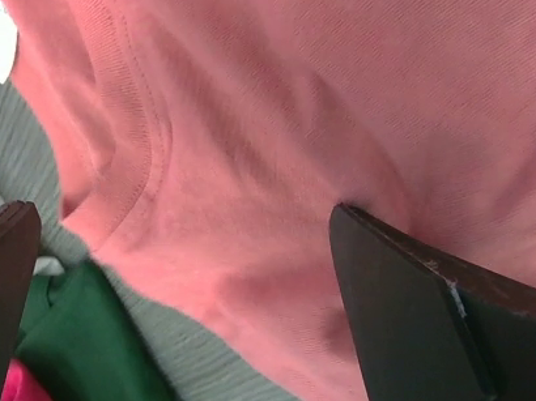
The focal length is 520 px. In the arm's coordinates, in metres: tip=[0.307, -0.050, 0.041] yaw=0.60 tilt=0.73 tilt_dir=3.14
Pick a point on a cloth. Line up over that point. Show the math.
Cloth: at (277, 29)
Spot straight below the gripper: (235, 176)
Gap right in the picture ≈ 0.013 m
Gap up in the picture ≈ 0.051 m
Picture right, in the arm's axes = (cos(yaw), sin(yaw)) = (cos(0.60), sin(0.60)) = (0.825, 0.565)
Picture up, in the arm's axes = (-sin(yaw), cos(yaw)) = (-0.565, 0.825)
Move = gap right × picture right + gap up × picture up = 0.013 × (0.825, 0.565) + 0.051 × (-0.565, 0.825) = (-0.018, 0.049) m
New position = tip + move = (0.307, -0.050) + (-0.018, 0.049) = (0.289, -0.001) m
Distance to move = √((-0.018)² + 0.049²) = 0.052 m
Already lined up (within 0.02 m)? 0.052 ≥ 0.02, so no
